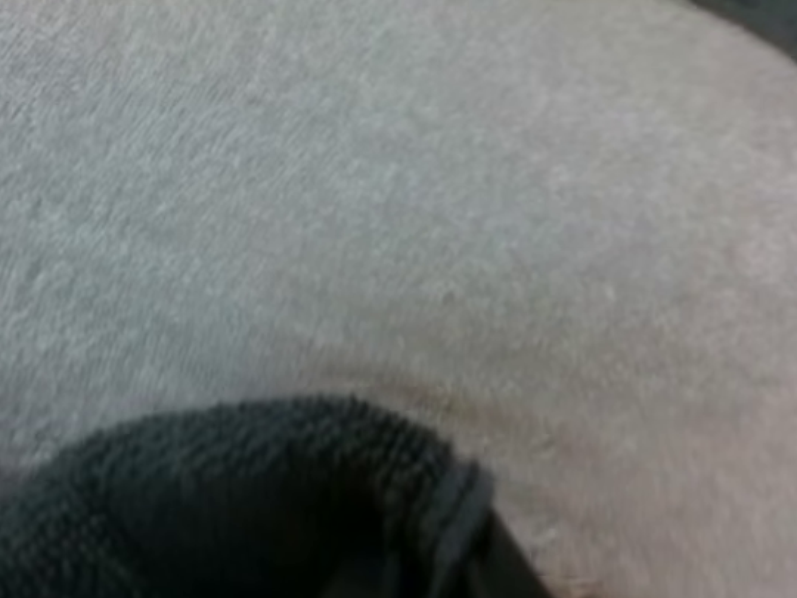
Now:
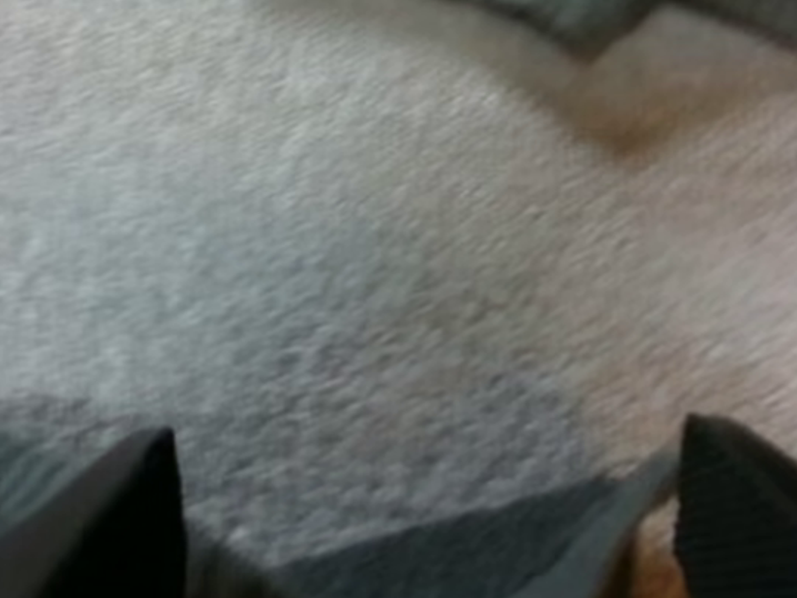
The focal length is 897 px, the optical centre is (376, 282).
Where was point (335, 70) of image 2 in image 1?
out of view
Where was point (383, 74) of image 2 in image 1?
out of view
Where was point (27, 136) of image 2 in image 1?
out of view
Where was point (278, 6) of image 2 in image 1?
out of view
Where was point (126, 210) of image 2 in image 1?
out of view
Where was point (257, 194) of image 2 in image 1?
out of view
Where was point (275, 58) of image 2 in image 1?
out of view
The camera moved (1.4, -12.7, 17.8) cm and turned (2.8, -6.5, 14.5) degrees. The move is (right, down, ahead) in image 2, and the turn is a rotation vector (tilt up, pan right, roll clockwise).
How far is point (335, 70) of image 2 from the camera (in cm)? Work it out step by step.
In image 1: out of view, so can't triangulate
Depth ~ 23.6 cm
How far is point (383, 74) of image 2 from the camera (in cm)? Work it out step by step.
In image 1: out of view, so can't triangulate
Depth ~ 23.5 cm
